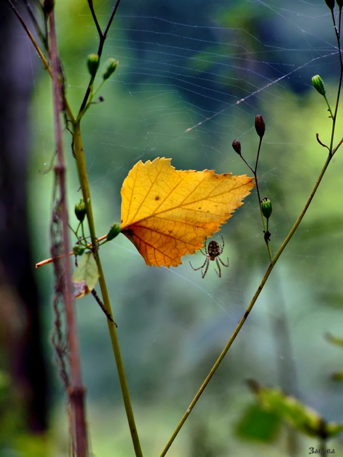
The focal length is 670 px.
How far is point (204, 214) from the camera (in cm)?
23.1
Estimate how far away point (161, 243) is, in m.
0.233
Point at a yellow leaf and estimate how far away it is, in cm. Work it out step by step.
Pixel: (176, 208)
Opposite edges: (121, 226), (254, 183)
Apparent size = sqrt((254 - 121)**2 + (226 - 183)**2) = 140 px
Actual size ~ 4.8 cm
Distance = focal length * actual size / apparent size = 670 * 4.8 / 140 = 23.0 cm
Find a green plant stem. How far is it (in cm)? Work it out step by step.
Pixel: (104, 285)
Opposite edges: (72, 123), (138, 455)
Apparent size = sqrt((138 - 72)**2 + (455 - 123)**2) = 338 px
Actual size ~ 10.3 cm
Distance = focal length * actual size / apparent size = 670 * 10.3 / 338 = 20.4 cm
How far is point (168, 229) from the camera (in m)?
0.232
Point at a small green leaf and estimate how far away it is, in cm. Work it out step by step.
Pixel: (85, 275)
Opposite edges: (80, 298), (90, 252)
Apparent size = sqrt((90 - 80)**2 + (298 - 252)**2) = 47 px
Actual size ~ 1.4 cm
Distance = focal length * actual size / apparent size = 670 * 1.4 / 47 = 20.0 cm
